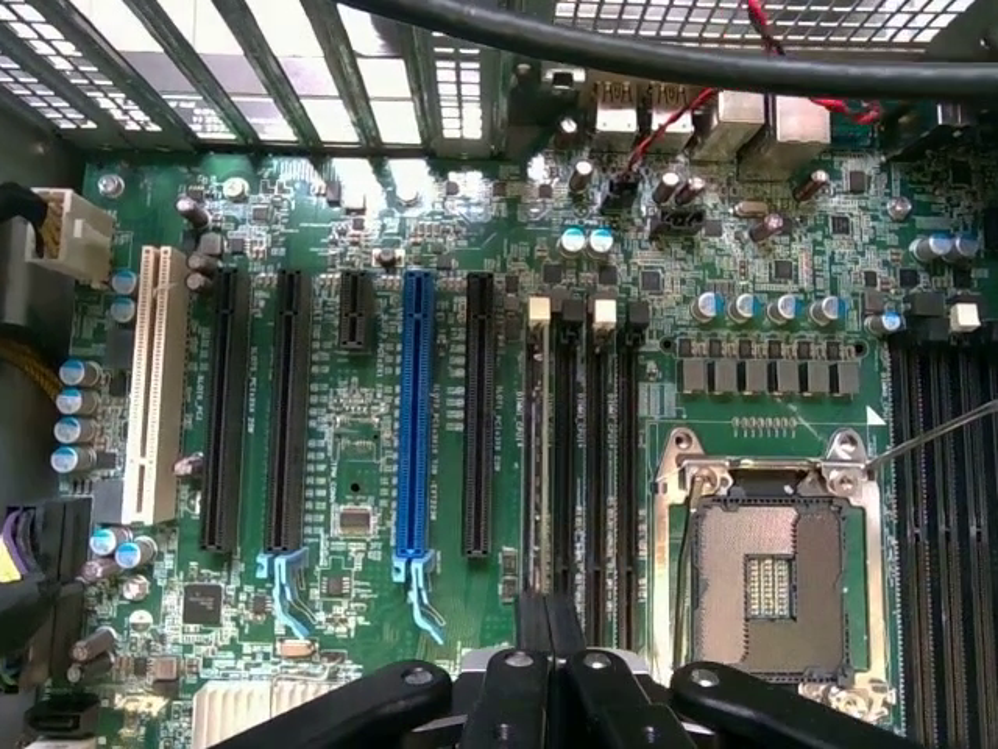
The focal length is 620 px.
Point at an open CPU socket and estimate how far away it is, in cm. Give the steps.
Pixel: (767, 570)
Endpoints: (654, 575), (883, 575)
Size in the image = 883 - 654 = 229 px
Actual size ≈ 7.7 cm
Depth = focal length × actual size / size in the image = 620 × 7.7 / 229 = 20.8 cm
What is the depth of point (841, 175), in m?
0.215
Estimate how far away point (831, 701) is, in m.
0.192
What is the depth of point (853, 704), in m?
0.193
